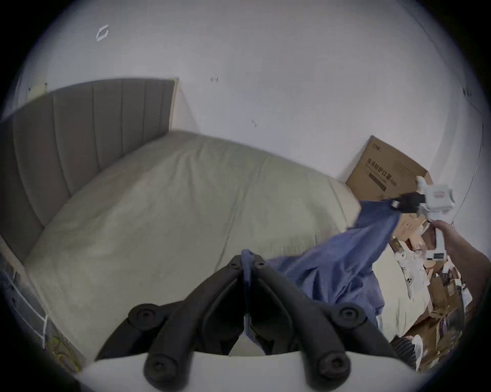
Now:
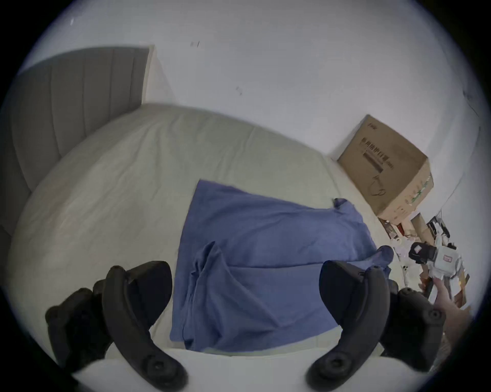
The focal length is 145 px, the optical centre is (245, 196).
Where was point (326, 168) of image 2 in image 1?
[332, 190]
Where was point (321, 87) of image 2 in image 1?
[327, 115]
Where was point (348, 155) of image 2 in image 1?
[355, 177]
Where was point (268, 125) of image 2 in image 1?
[281, 153]
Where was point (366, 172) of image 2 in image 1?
[371, 191]
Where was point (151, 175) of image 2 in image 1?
[187, 194]
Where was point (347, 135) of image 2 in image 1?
[353, 158]
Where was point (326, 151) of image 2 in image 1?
[334, 174]
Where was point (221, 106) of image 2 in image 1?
[239, 136]
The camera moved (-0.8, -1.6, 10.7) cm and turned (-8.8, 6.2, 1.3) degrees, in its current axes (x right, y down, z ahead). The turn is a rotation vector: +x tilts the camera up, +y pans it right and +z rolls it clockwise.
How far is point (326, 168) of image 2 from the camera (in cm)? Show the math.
In image 1: (332, 190)
Lens distortion: too large to triangulate
Estimated depth: about 74.3 cm
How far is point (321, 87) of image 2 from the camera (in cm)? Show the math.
In image 1: (327, 115)
Lens distortion: too large to triangulate
Estimated depth: about 65.8 cm
